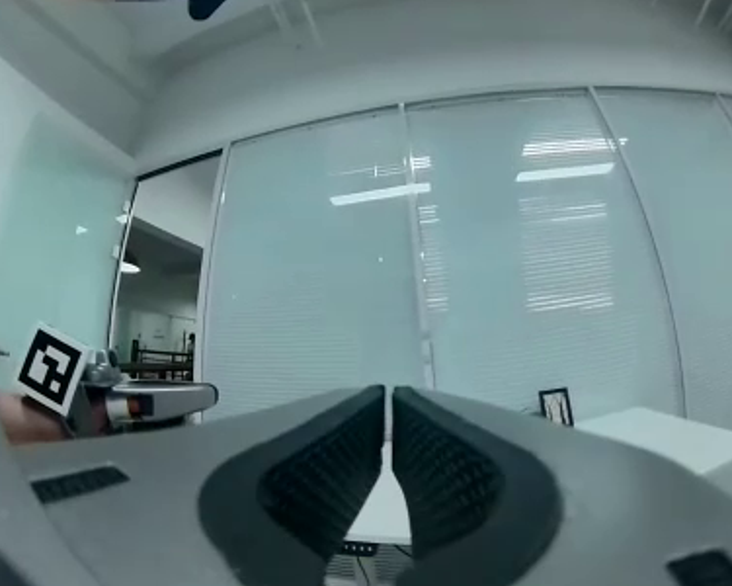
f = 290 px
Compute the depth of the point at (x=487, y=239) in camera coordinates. 46.1 in.
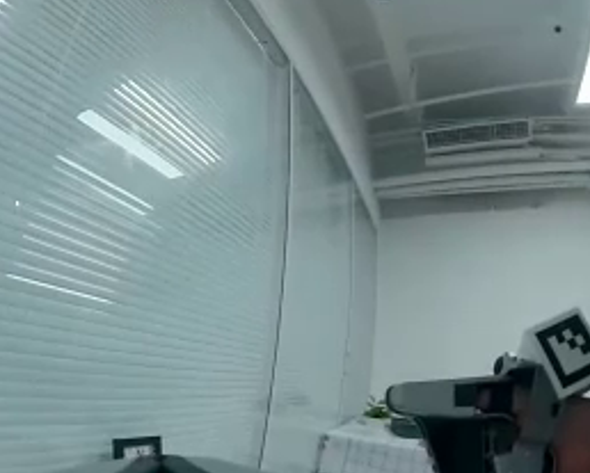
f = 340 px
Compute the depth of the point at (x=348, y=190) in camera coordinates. 95.8 in.
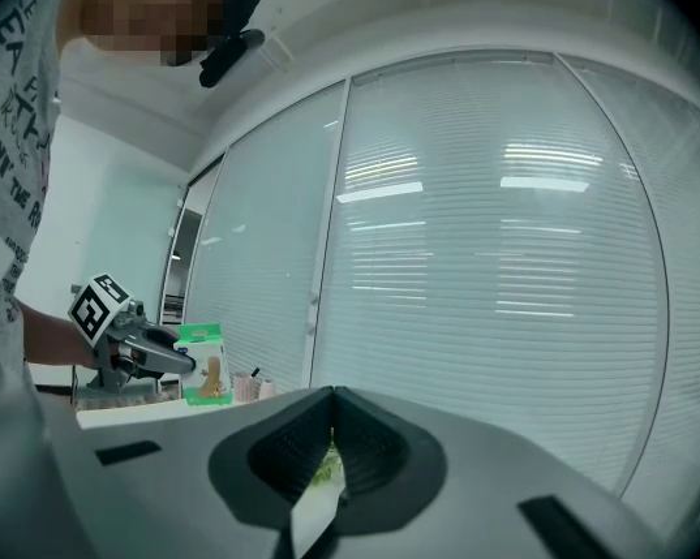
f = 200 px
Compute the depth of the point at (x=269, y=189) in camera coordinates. 34.2 in.
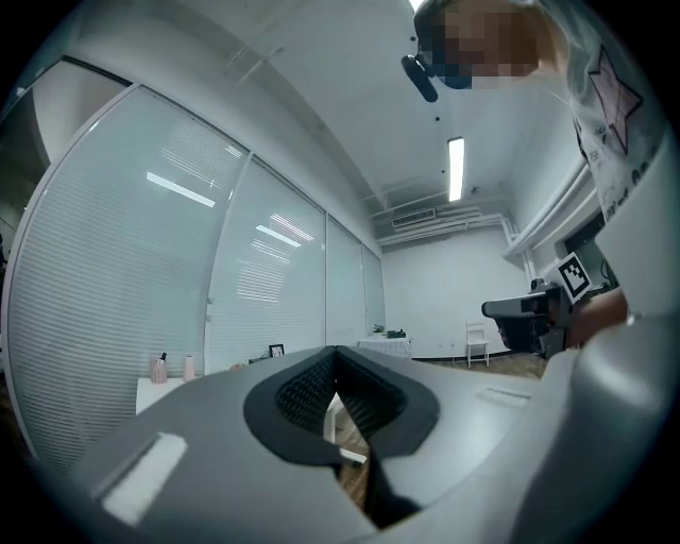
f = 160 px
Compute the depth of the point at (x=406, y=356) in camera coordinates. 68.5 in.
